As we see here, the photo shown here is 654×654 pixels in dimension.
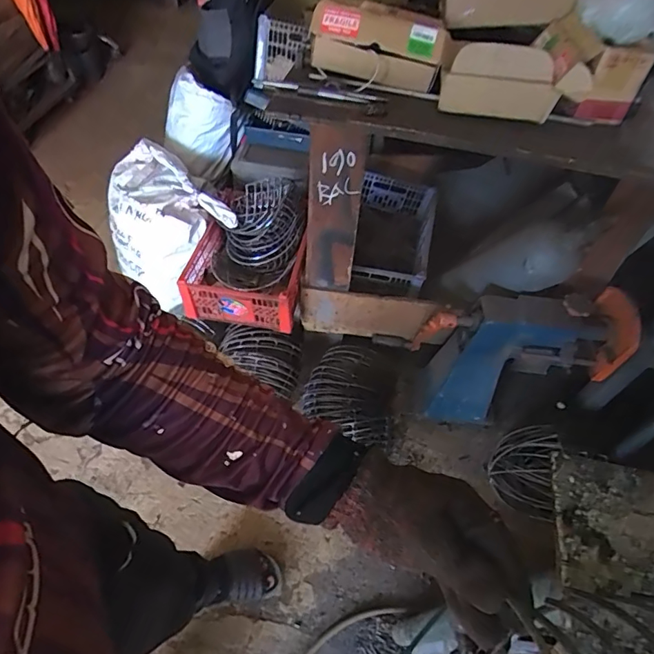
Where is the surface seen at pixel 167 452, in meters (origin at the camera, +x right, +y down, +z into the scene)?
(-0.114, 0.090, 0.338)

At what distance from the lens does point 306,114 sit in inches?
36.96

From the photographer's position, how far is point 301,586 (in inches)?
43.66

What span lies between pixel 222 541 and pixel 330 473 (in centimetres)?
96.0

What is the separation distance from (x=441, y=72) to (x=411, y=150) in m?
0.85

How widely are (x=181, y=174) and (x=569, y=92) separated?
1008 mm

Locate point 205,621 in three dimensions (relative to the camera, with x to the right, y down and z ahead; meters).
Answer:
(-0.268, 0.653, 1.046)

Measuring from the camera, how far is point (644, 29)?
1.02m

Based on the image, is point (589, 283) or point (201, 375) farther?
point (589, 283)

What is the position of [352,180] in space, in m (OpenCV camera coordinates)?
(0.056, -0.318, 1.023)

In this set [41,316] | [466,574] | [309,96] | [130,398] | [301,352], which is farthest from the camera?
[301,352]

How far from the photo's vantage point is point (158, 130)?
249.7 centimetres

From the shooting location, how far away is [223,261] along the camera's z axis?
1400mm

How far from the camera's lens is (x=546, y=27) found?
1.03 m

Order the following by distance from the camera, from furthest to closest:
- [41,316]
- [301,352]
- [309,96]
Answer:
[301,352]
[309,96]
[41,316]

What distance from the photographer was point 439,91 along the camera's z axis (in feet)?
3.09

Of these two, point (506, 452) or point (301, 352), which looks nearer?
point (506, 452)

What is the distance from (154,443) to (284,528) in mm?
948

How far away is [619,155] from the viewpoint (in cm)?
92.0

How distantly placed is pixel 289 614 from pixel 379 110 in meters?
1.09

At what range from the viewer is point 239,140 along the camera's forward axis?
59.49 inches

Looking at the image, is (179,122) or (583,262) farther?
(179,122)

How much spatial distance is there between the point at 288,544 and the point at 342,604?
0.18 metres
